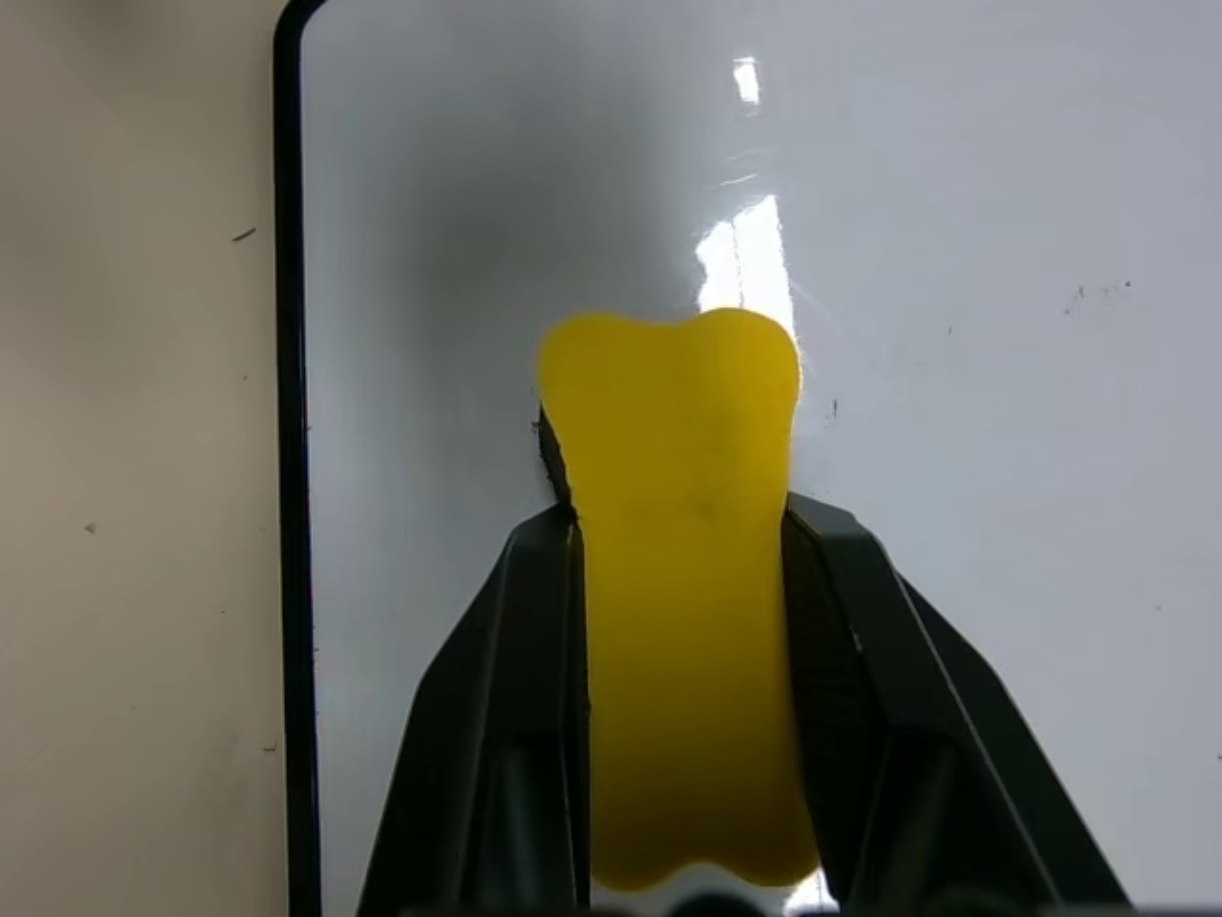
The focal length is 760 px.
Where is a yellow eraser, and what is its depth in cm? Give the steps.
Pixel: (673, 574)
Opposite edges: (667, 324), (689, 864)
Size in pixels = √((689 - 667)² + (864 - 324)²) = 540 px
Actual size ≈ 6.0 cm
Depth = focal length × actual size / size in pixels = 760 × 6.0 / 540 = 8.4 cm
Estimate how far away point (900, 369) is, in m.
0.114
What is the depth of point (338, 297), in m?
0.120
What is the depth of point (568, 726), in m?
0.062
